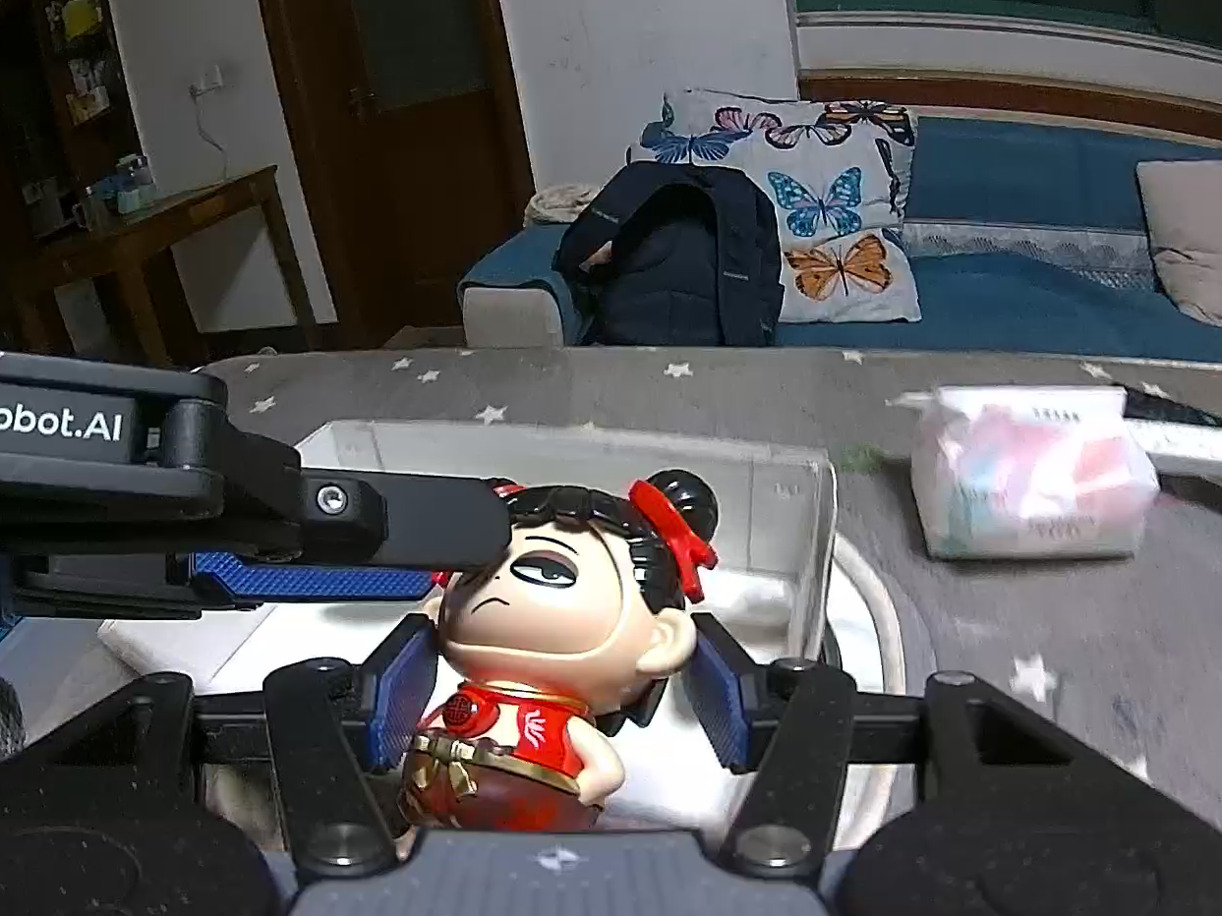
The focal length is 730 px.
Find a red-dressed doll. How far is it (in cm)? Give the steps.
Position in the image: (559, 636)
Endpoints: (438, 621), (669, 674)
Apparent size = √((669 − 438)² + (674 − 621)²) = 237 px
True size ≈ 4.4 cm
Depth = focal length × true size / apparent size = 730 × 4.4 / 237 = 13.6 cm
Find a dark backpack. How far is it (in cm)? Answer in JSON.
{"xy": [691, 272], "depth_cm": 129.1}
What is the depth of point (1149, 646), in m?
0.246
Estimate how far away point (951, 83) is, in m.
1.685
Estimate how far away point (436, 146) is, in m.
2.335
